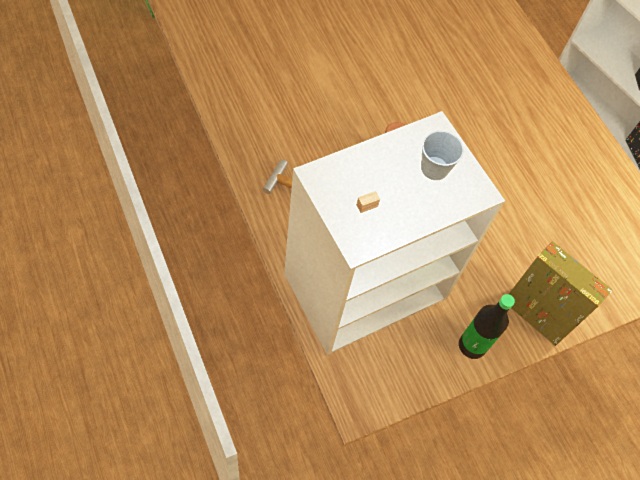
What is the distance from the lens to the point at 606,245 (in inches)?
82.71

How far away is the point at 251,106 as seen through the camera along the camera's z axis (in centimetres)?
222.8

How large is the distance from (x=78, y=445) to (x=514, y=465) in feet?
4.781

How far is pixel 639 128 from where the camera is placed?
273.5 centimetres

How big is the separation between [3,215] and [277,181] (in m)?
1.275

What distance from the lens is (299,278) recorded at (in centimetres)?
183.8

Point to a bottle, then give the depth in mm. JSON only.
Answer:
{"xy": [486, 328], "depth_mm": 1742}

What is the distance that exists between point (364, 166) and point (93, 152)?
1.732 metres

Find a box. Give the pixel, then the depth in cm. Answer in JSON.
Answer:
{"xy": [557, 293], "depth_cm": 178.6}

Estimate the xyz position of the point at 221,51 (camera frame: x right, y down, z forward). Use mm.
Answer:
(-310, -593, 2317)

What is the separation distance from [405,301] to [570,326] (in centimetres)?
41.9

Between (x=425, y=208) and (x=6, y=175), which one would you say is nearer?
(x=425, y=208)

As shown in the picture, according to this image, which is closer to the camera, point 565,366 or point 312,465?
point 312,465

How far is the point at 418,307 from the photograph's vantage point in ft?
6.403

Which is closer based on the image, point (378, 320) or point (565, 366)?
point (378, 320)

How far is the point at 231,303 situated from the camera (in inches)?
105.82

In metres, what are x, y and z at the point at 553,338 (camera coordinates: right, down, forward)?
(0.611, 0.258, 1.926)

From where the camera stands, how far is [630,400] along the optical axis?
2638 millimetres

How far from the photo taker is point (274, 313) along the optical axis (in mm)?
2683
